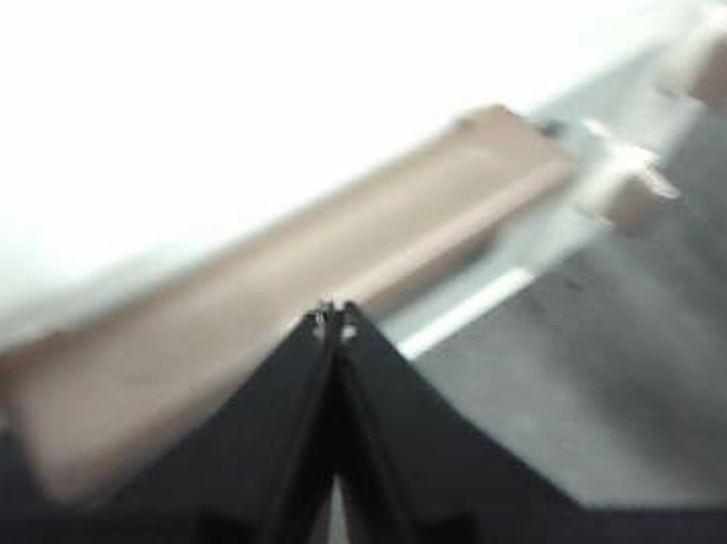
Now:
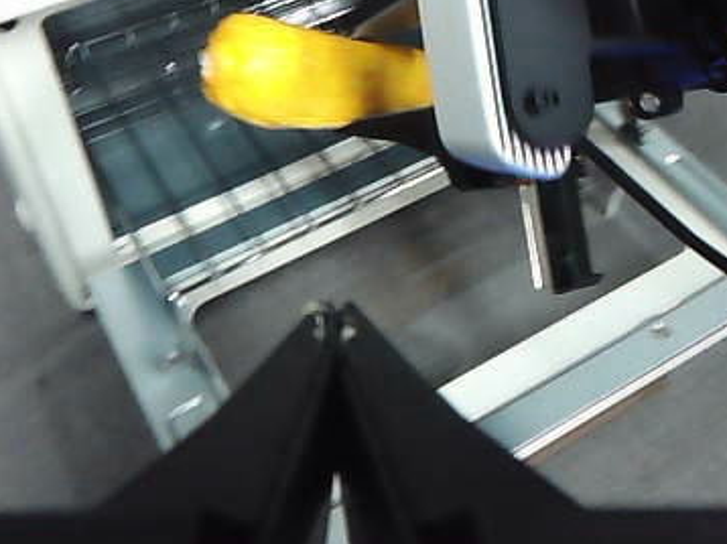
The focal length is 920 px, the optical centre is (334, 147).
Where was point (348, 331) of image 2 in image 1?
on the gripper
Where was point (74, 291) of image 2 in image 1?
out of view
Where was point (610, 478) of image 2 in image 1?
out of view
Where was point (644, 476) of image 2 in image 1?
out of view
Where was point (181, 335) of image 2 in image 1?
out of view
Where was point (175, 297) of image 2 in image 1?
out of view
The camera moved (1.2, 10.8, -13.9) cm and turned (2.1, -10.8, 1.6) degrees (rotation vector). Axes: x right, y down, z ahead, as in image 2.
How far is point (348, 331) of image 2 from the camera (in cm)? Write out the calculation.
In image 1: it moves with the camera, so can't triangulate
Estimated depth: about 11.8 cm
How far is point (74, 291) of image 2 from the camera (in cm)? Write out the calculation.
In image 1: out of view, so can't triangulate
Estimated depth: about 40.9 cm
